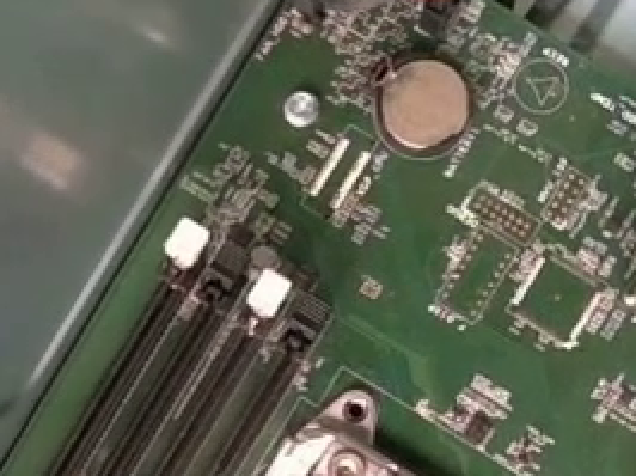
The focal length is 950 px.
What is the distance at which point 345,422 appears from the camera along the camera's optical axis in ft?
0.693

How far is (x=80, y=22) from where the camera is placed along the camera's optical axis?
0.143 m

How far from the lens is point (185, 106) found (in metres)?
0.211

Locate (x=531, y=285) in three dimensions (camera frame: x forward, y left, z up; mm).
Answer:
(216, -49, -11)

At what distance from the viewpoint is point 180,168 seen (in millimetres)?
223

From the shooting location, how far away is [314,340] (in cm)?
21.4

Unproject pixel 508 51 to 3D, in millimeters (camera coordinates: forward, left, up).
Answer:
(223, -44, 42)

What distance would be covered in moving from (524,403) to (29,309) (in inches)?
4.31

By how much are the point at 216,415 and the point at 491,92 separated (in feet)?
0.317

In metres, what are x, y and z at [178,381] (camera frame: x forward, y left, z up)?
(0.212, 0.032, -0.033)

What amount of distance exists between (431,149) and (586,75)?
0.041 metres

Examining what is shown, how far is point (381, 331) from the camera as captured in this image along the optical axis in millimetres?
215

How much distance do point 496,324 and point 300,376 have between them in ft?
0.152

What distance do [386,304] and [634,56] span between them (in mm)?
88

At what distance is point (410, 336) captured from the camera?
0.215 m

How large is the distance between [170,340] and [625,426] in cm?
10.5

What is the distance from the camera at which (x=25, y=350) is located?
0.196 meters

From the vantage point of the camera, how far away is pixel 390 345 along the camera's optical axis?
215 mm
